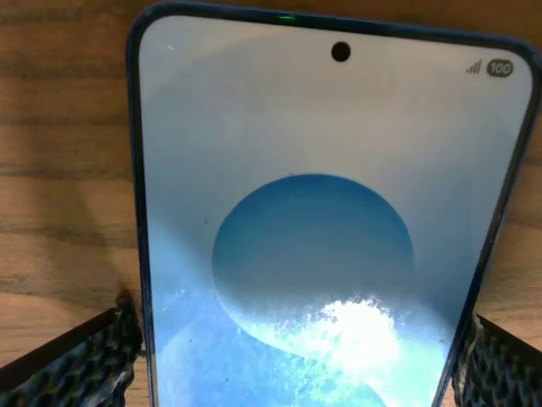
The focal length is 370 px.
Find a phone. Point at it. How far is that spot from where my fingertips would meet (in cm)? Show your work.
Where the fingertips would meet: pixel (291, 333), depth ≈ 9.5 cm
Phone: pixel (331, 130), depth ≈ 7.0 cm
Ahead = object depth - fingertip depth = 7.0 - 9.5 = -2.5 cm
Right of the fingertips ≈ 0.8 cm
Down from the fingertips ≈ -4.8 cm
Straight-line distance = sqrt(ahead^2 + right^2 + down^2) = sqrt((-2.5)^2 + 0.8^2 + (-4.8)^2) = 5.5 cm
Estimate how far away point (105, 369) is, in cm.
8.8
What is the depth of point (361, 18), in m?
0.069
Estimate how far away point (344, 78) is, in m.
0.067
